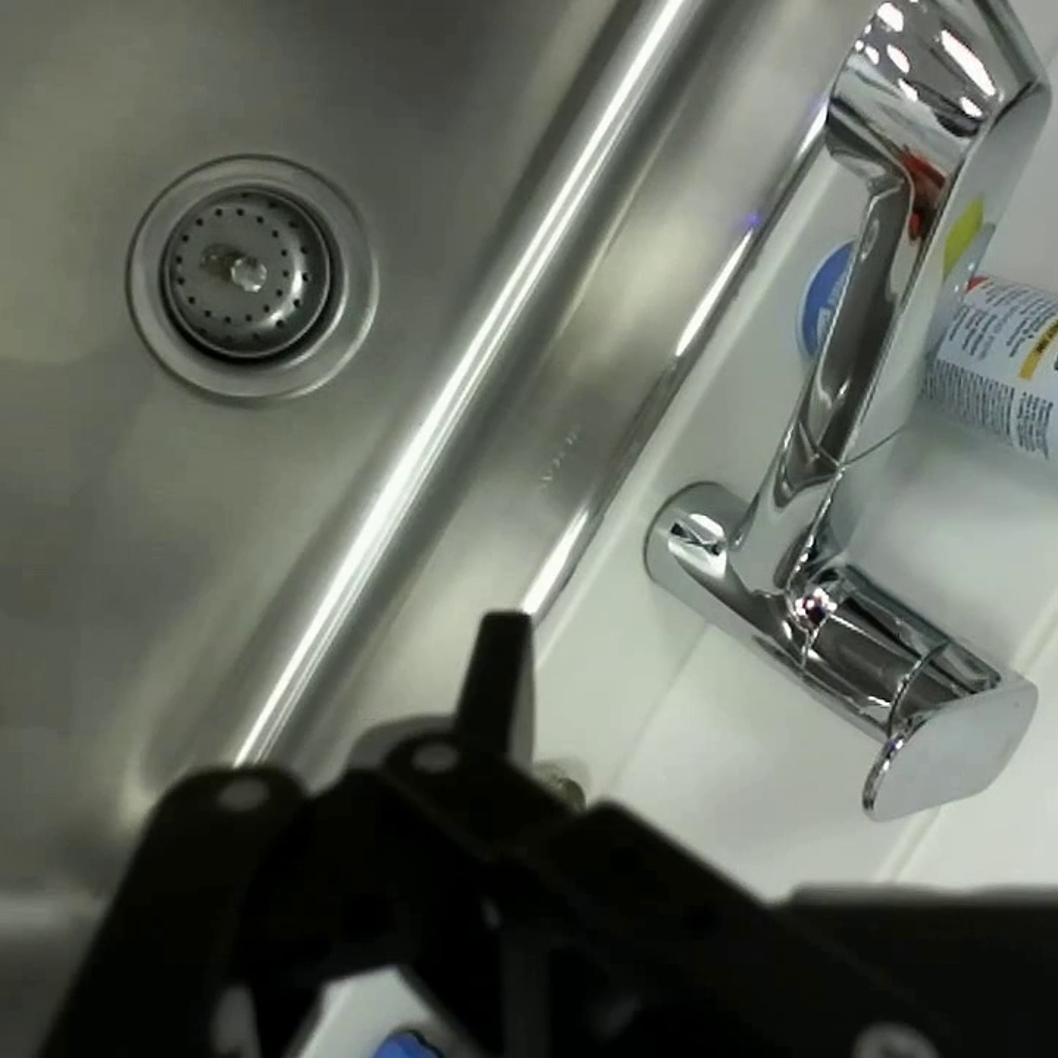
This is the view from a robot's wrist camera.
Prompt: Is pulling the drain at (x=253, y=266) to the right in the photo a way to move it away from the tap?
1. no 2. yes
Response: 1. no

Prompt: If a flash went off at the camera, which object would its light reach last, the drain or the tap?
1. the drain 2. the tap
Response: 1. the drain

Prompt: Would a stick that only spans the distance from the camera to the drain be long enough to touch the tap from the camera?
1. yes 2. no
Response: 1. yes

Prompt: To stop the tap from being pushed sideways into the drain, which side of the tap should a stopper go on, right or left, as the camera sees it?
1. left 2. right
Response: 1. left

